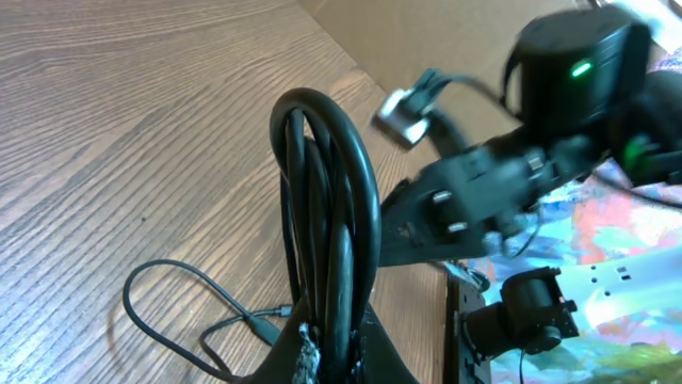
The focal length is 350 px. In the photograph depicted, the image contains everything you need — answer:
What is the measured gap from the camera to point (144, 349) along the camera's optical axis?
0.839ft

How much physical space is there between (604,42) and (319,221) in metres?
0.208

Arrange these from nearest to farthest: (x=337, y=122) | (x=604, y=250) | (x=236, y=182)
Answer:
(x=337, y=122)
(x=236, y=182)
(x=604, y=250)

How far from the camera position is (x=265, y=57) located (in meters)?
0.600

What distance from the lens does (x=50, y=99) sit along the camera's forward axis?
1.017 ft

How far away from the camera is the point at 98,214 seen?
0.936 ft

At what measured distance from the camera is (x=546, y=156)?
23.9 cm

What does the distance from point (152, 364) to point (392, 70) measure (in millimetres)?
795

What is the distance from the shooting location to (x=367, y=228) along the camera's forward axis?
2.94 inches

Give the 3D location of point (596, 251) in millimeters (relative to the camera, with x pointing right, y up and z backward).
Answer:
(761, -176, -1027)

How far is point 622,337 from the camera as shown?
1106 mm

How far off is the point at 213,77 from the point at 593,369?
150.8cm

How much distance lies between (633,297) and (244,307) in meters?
0.418

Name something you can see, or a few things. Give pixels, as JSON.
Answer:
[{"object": "looped cables", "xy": [333, 203]}]

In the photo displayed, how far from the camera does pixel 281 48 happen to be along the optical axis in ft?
2.152

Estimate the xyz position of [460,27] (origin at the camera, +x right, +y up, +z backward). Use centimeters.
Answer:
(26.7, 37.1, -77.4)

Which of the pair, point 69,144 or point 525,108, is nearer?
point 525,108

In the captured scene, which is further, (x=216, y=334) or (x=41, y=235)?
(x=216, y=334)
